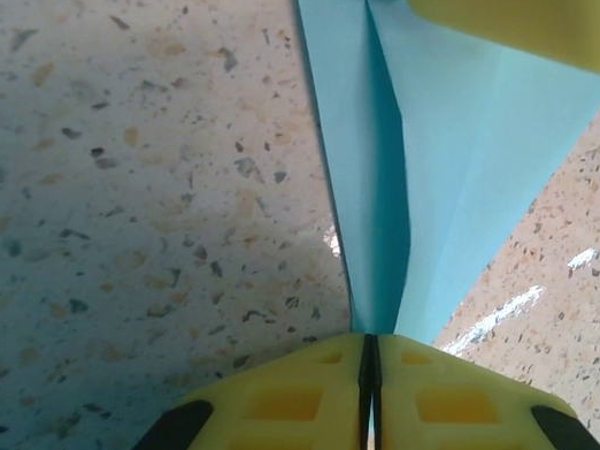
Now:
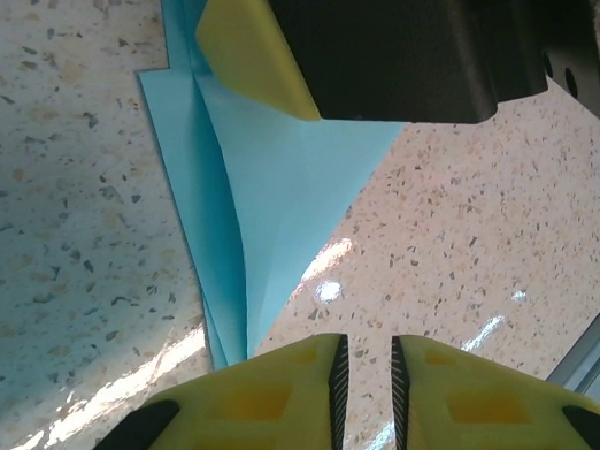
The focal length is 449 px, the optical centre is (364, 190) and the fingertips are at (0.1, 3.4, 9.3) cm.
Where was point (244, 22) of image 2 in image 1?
out of view
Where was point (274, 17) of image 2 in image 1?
out of view
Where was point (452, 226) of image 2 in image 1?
out of view
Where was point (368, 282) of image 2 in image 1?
[542, 296]
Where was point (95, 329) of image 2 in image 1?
[222, 353]
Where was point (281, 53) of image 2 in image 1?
out of view
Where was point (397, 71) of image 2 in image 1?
out of view
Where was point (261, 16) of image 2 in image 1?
out of view
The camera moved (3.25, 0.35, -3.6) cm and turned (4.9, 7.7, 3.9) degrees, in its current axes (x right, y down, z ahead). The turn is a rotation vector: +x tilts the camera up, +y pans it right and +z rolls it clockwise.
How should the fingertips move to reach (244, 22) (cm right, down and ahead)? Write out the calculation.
Same point in image 1: out of view, so can't triangulate
Depth ≈ 8.7 cm
Right of the camera = (x − centre x) × depth / focal length = (244 − 364) × 8.7 / 449 = -2.3 cm
Down from the camera = (y − centre y) × depth / focal length = (22 − 190) × 8.7 / 449 = -3.3 cm
From the fingertips = (right, down, depth) − fingertips = (-2.3, -3.3, 8.7) − (0.1, 3.4, 9.3) = (-2.4, -6.7, -0.6) cm
Between the fingers? no
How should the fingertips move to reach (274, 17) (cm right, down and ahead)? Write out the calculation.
Same point in image 1: out of view, so can't triangulate
Depth ≈ 8.3 cm
Right of the camera = (x − centre x) × depth / focal length = (274 − 364) × 8.3 / 449 = -1.7 cm
Down from the camera = (y − centre y) × depth / focal length = (17 − 190) × 8.3 / 449 = -3.2 cm
From the fingertips = (right, down, depth) − fingertips = (-1.7, -3.2, 8.3) − (0.1, 3.4, 9.3) = (-1.8, -6.6, -1.0) cm
Between the fingers? no
